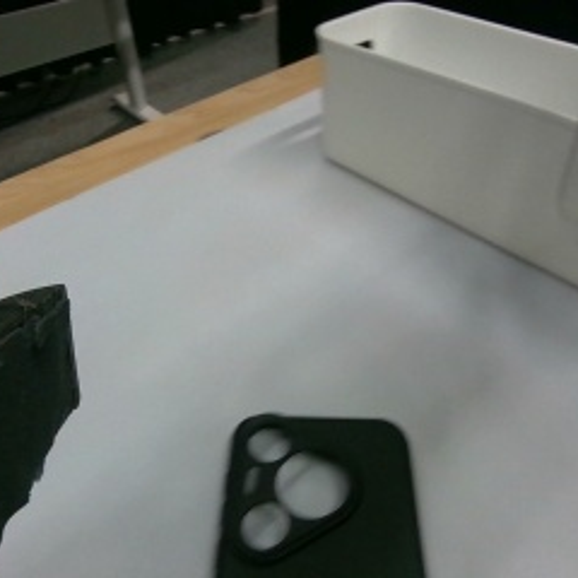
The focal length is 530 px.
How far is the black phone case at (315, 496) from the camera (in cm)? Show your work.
Actual size ≈ 7.5 cm
Endpoints: (225, 496), (413, 496)
Size in pixels = 413 - 225 = 188 px
Distance from the camera = focal length · actual size / size in pixels = 530 · 7.5 / 188 = 21.1 cm
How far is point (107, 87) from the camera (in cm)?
202.0
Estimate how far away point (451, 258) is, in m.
0.324
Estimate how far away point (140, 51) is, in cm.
224.3
